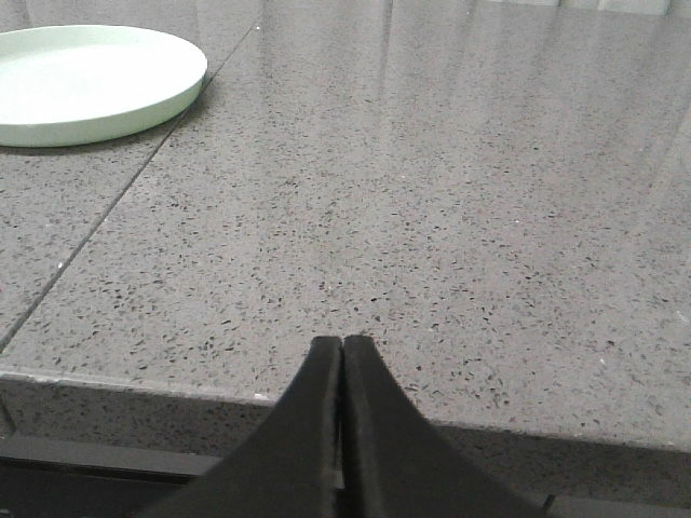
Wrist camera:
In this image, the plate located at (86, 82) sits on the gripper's left.
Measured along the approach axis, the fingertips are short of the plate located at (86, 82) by 12.2 inches.
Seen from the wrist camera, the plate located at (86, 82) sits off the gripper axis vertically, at 1.5 inches up.
